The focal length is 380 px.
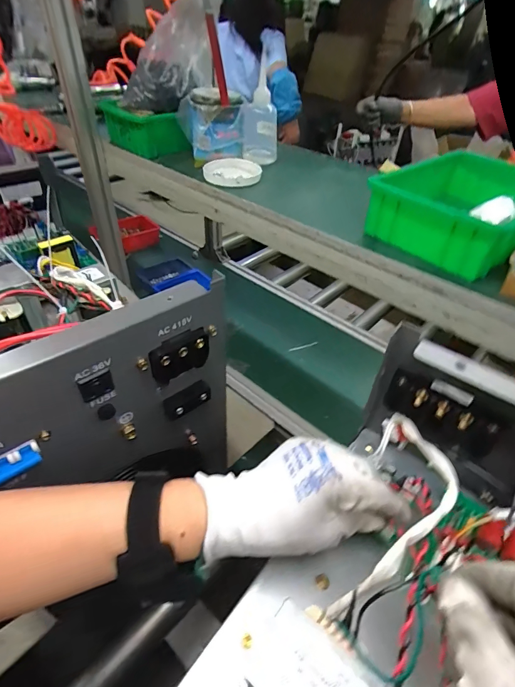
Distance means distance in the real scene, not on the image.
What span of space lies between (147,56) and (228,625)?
0.837 metres

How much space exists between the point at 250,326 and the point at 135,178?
44.9cm

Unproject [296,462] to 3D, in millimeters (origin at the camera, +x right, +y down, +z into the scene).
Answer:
(28, 84, 272)

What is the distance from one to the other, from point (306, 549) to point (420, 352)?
6.66 inches

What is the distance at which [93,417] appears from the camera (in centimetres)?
34.0

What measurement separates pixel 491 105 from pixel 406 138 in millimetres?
662

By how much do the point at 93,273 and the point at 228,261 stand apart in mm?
785

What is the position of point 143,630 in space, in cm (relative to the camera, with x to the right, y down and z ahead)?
(-15.9, 40.0, 53.5)

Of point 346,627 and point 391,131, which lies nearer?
point 346,627

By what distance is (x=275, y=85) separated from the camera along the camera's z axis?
137.5cm

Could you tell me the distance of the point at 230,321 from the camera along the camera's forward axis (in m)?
1.007

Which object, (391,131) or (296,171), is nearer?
(296,171)

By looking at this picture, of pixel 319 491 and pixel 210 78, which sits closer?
pixel 319 491

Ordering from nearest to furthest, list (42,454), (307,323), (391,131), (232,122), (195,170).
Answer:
(42,454) → (232,122) → (195,170) → (307,323) → (391,131)

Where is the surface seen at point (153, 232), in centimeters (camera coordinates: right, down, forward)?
(-35.2, -37.5, 130.1)

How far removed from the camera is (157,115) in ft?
2.276

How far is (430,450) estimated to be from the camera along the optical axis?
0.290 meters

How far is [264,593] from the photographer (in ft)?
0.964

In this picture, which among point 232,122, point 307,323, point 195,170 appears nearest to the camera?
point 232,122

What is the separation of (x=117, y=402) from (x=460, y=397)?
0.302m

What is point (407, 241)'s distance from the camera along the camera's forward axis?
19.56 inches

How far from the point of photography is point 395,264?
0.471 metres

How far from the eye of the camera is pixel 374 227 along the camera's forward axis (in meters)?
0.515
